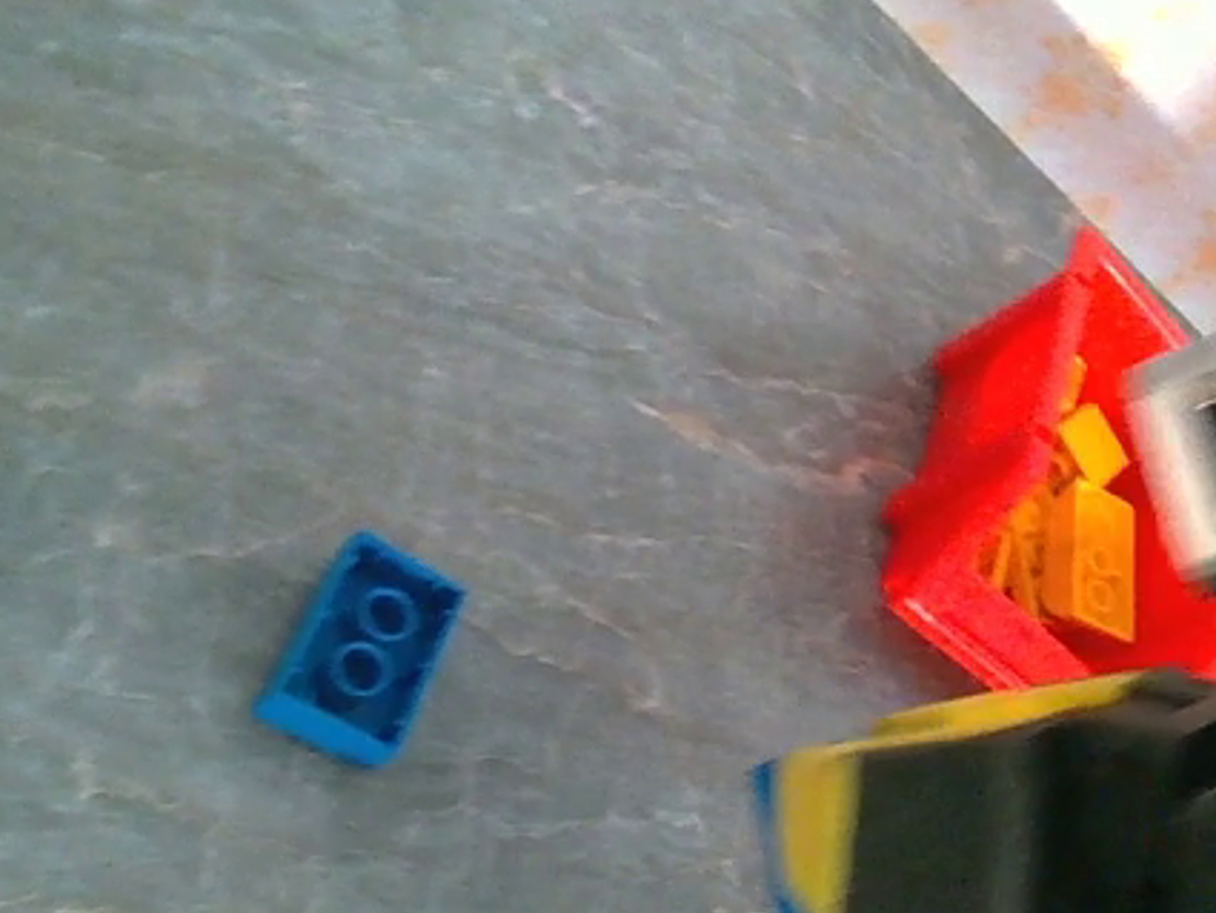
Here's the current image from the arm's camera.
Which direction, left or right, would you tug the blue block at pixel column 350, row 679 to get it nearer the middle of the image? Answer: right
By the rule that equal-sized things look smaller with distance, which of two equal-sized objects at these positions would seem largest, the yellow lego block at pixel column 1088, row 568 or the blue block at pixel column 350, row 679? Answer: the blue block
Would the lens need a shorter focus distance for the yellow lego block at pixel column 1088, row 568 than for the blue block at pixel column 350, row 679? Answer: no
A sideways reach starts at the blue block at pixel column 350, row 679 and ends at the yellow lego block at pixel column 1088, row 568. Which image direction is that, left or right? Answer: right
